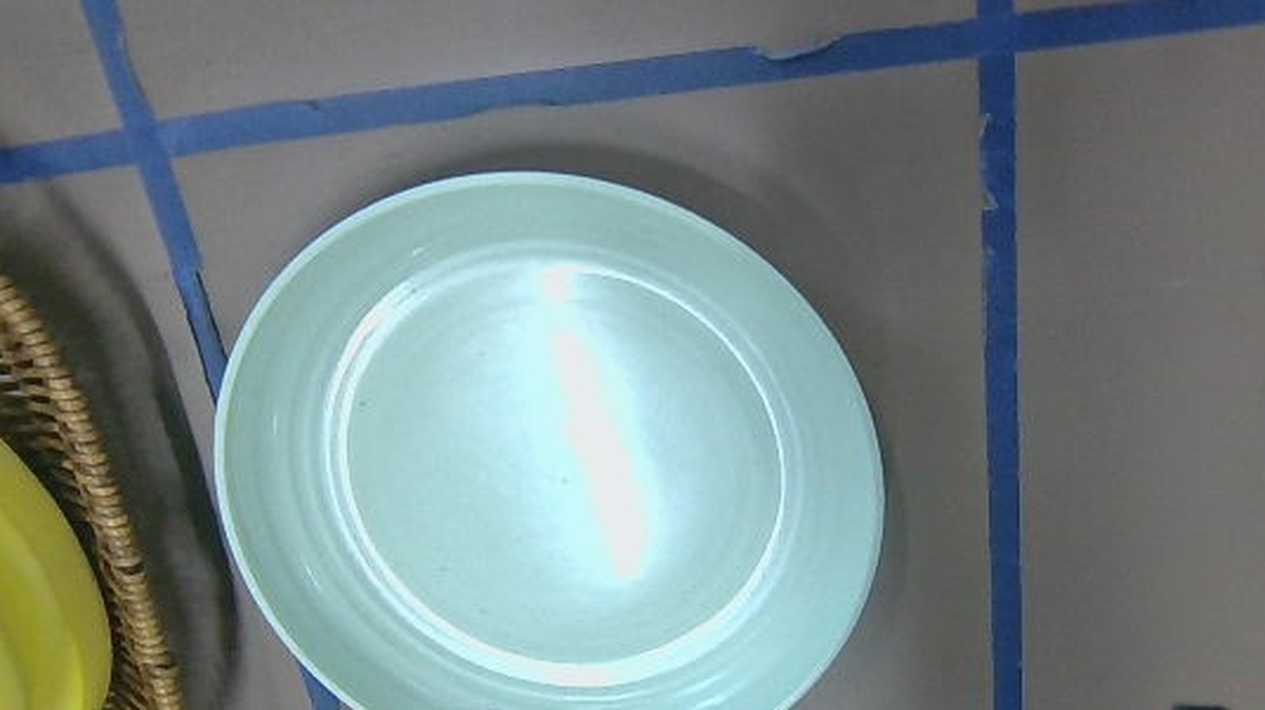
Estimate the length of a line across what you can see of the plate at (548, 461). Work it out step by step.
Actual size ≈ 19.5 cm
Edge pixels: (226, 372), (872, 577)
Size in pixels = sqrt((872 - 226)^2 + (577 - 372)^2) = 678 px
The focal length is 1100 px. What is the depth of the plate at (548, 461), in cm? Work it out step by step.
Distance = focal length * actual size / size in pixels = 1100 * 19.5 / 678 = 31.6 cm
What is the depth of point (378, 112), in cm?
30.5
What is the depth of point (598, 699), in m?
0.37
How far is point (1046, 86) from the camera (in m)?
0.30
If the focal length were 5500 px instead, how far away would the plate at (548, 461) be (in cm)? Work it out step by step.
Distance = focal length * actual size / size in pixels = 5500 * 19.5 / 678 = 158.2 cm
